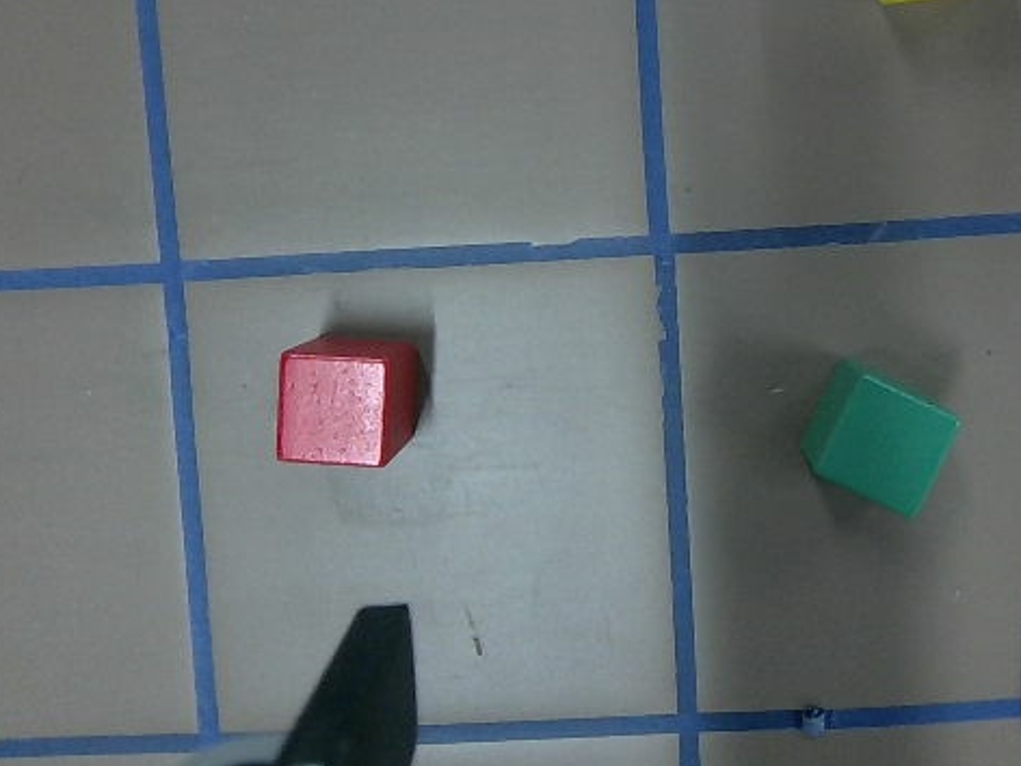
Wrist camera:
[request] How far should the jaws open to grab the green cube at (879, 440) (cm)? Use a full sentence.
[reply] To grasp the green cube at (879, 440), the gripper must open about 5.8 centimetres.
